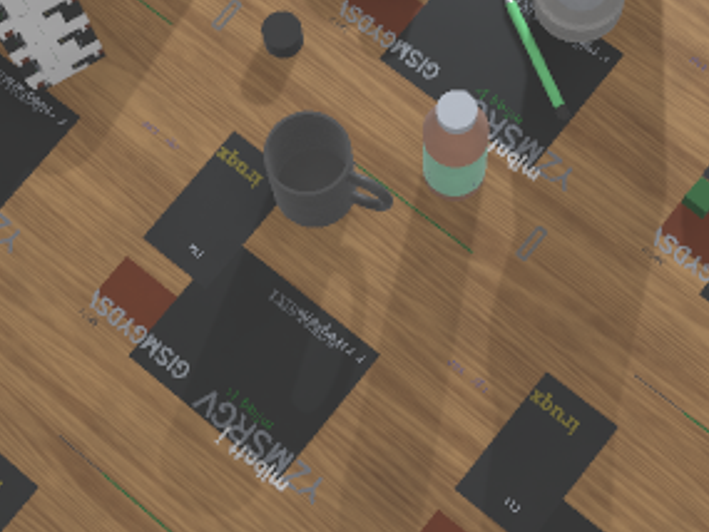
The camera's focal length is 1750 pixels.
measured distance the cap @ <282, 33> to the surface at <396, 85> (m)	0.11
measured depth of the cap @ <282, 33> (m)	1.45
camera range to the surface at <339, 200> (m)	1.39
the surface at <578, 21> camera distance (m)	1.43
range to the surface at <563, 118> (m)	1.44
the surface at <349, 187> range from camera (m)	1.39
